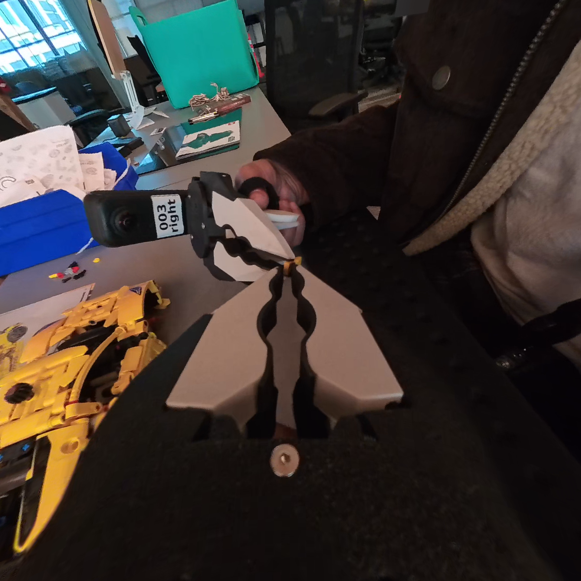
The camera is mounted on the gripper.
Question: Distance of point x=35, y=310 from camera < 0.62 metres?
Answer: Yes.

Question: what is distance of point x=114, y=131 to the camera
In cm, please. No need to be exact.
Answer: Approx. 97 centimetres.

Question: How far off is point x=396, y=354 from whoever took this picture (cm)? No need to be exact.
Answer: Approx. 8 centimetres.

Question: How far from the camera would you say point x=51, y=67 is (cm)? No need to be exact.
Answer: Approx. 440 centimetres.

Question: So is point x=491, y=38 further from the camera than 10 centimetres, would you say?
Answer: Yes.

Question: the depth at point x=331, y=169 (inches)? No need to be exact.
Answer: Approx. 11 inches.

